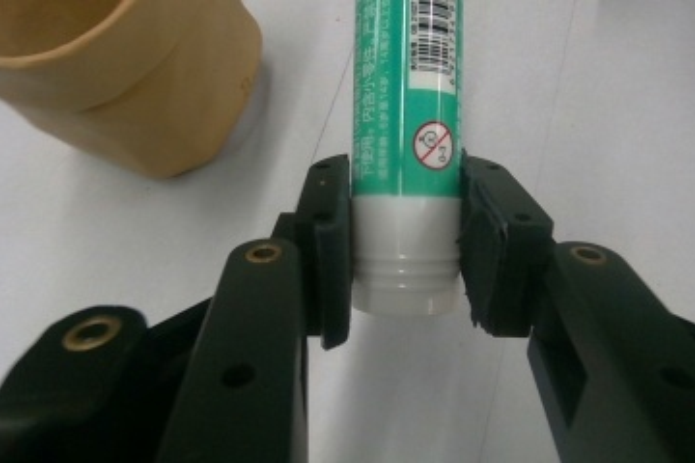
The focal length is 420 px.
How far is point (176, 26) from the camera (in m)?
0.11
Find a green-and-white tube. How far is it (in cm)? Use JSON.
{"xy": [410, 31], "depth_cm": 7.8}
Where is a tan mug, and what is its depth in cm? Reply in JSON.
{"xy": [126, 72], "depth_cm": 10.4}
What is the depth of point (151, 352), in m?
0.06
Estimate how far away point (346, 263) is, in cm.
7.4
